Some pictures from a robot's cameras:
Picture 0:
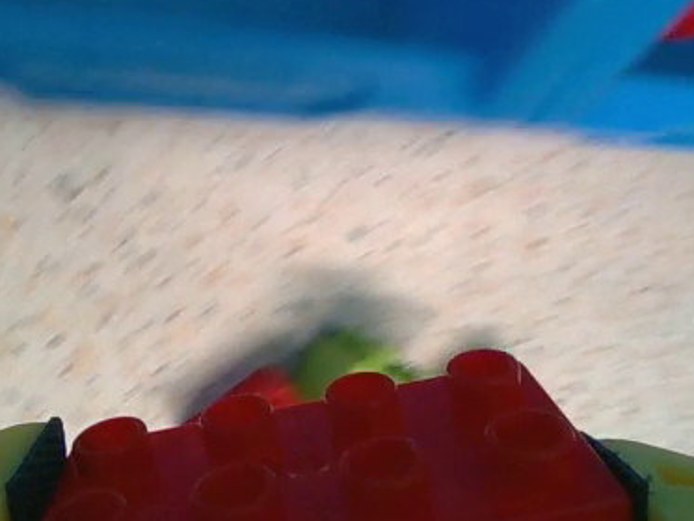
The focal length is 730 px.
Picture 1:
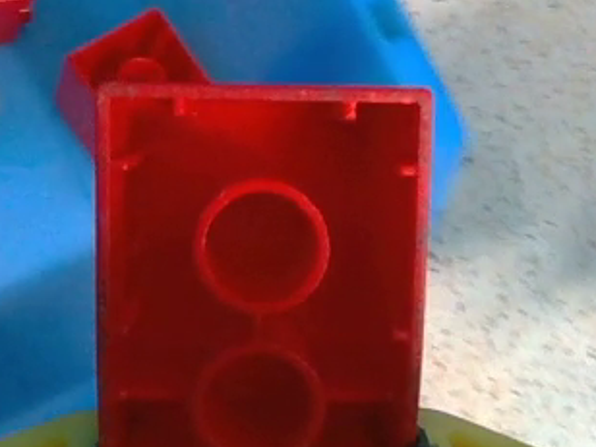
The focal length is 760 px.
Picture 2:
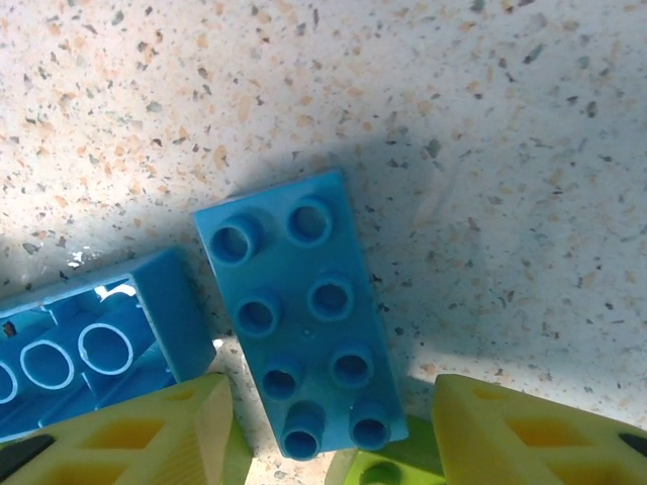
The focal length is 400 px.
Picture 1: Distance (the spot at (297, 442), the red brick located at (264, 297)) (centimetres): 1.6
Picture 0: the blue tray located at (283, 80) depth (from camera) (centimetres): 14.8
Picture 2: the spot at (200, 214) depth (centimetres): 8.2
